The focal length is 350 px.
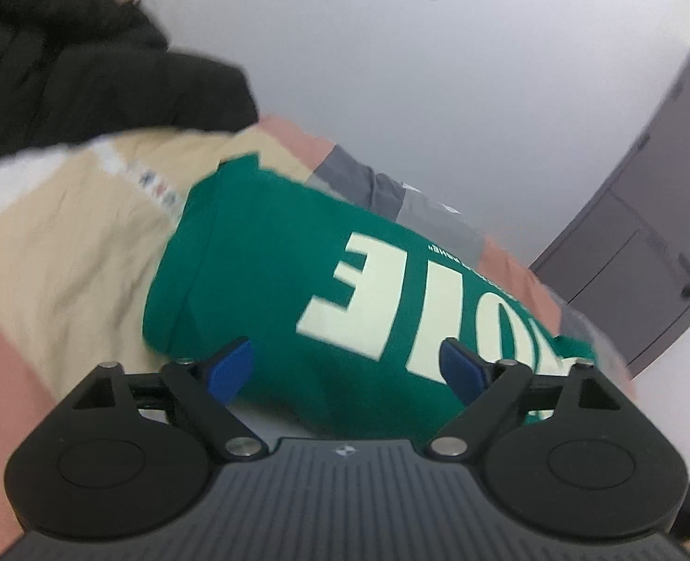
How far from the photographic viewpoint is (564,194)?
1.521m

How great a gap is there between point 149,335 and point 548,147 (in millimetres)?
1770

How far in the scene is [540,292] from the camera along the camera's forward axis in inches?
24.61

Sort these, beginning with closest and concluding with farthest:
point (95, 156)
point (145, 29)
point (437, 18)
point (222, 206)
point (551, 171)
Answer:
point (222, 206)
point (95, 156)
point (145, 29)
point (437, 18)
point (551, 171)

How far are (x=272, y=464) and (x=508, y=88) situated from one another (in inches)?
65.85

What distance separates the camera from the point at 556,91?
1.216 m

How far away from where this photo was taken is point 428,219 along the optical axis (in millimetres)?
590

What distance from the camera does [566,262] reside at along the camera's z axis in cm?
159.4

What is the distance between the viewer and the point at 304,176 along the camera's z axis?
50.7cm

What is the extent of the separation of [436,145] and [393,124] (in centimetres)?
22.4

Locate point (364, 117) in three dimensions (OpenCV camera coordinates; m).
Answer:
(0.086, -0.732, 1.444)

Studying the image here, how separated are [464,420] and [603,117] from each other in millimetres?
1907

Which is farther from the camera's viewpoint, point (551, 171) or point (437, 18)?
point (551, 171)

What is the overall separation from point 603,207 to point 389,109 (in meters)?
1.219

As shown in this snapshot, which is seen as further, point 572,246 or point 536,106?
point 572,246

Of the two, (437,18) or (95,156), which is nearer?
(95,156)

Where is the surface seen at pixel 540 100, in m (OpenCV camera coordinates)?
(0.906, -0.816, 1.264)

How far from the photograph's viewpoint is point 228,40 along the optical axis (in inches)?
49.35

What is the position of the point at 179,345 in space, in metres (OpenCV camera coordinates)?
(-0.101, 0.041, 0.194)

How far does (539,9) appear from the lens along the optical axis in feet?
3.250

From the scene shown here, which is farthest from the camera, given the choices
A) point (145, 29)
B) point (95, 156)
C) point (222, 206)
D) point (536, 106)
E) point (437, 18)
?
point (536, 106)

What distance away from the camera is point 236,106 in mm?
468

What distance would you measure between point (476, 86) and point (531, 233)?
853 millimetres
